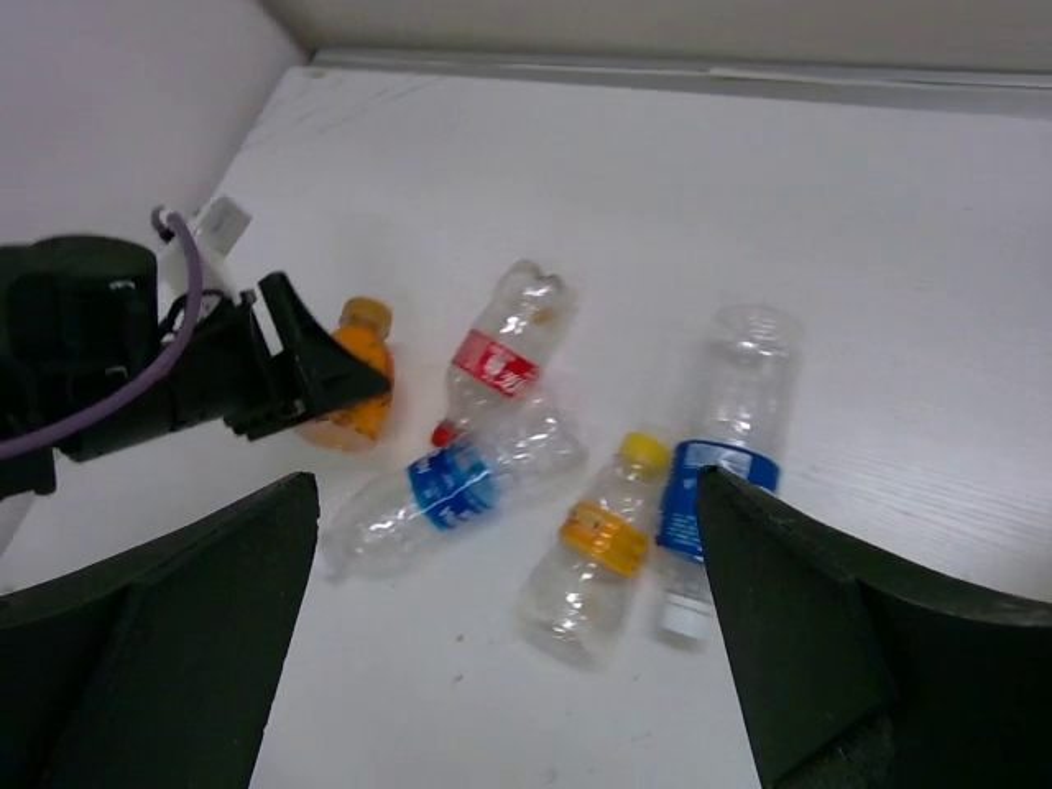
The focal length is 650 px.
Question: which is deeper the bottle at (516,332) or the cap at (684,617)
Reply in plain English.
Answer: Looking at the bottle at (516,332) and the cap at (684,617), the one further back is the bottle.

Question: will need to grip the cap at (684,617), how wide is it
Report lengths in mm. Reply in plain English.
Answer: The breadth of the cap at (684,617) is about 26 mm.

